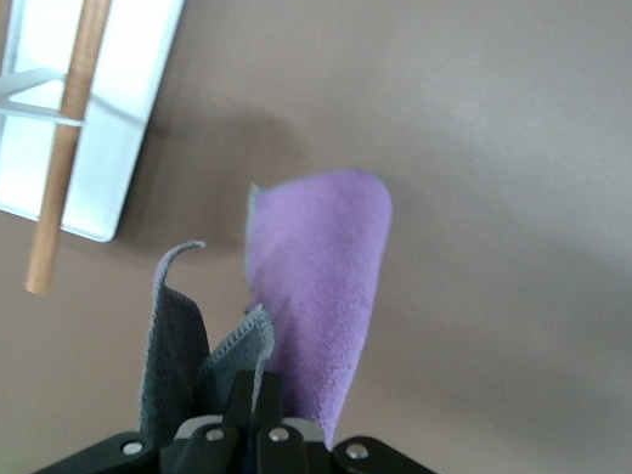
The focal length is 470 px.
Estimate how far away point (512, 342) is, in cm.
46.6
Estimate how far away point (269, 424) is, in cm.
12.5
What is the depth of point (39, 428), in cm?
48.5
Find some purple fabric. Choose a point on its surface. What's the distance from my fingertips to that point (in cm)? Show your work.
Where the fingertips would meet: at (258, 416), depth ≈ 16.4 cm
Purple fabric: at (317, 230), depth ≈ 20.8 cm
Ahead = object depth - fingertip depth = 20.8 - 16.4 = 4.4 cm
Right of the fingertips ≈ 2.3 cm
Down from the fingertips ≈ -6.6 cm
Total distance = √(ahead² + right² + down²) = √(4.4² + 2.3² + (-6.6)²) = 8.3 cm
